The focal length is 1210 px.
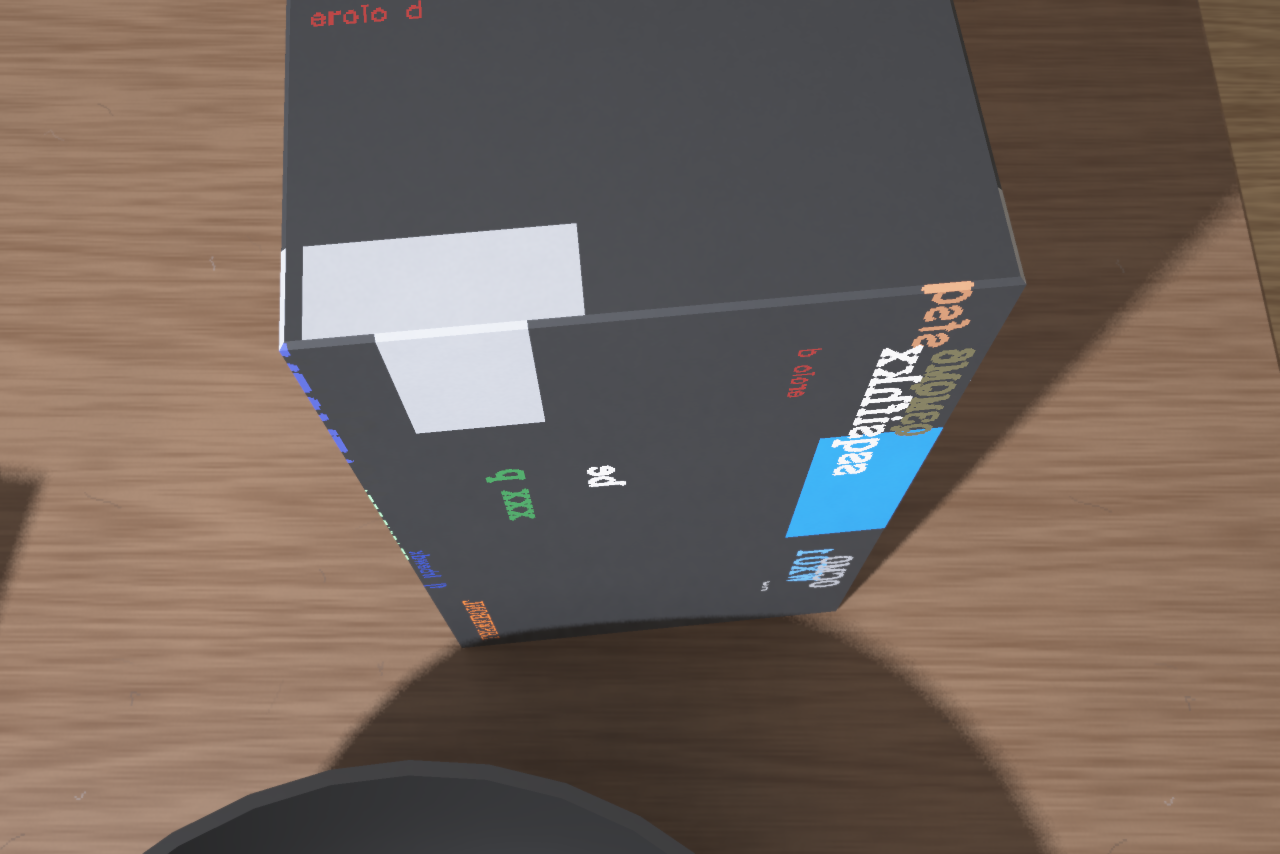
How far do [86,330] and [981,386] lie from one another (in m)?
0.249

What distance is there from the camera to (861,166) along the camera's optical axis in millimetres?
159

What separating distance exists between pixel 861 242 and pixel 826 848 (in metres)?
0.178

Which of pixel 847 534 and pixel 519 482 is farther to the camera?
pixel 847 534

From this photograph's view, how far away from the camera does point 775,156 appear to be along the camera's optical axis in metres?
0.160

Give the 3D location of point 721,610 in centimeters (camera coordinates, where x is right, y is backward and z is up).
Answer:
(2.0, -29.2, -4.4)

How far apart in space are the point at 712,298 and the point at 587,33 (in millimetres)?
45

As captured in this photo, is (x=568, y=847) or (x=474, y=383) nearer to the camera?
(x=474, y=383)

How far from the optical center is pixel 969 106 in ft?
0.536

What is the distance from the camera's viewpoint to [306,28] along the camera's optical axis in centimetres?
16.9

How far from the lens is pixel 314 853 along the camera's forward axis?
0.254 metres

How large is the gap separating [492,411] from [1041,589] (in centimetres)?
18.8

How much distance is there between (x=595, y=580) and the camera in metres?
0.257

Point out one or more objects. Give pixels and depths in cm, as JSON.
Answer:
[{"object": "box", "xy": [636, 290], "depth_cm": 15.2}]

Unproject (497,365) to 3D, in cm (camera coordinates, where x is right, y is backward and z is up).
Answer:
(-1.9, -15.9, 0.8)

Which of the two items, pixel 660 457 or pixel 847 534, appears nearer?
pixel 660 457

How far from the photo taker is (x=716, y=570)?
0.260 meters

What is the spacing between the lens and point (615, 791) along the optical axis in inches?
11.35
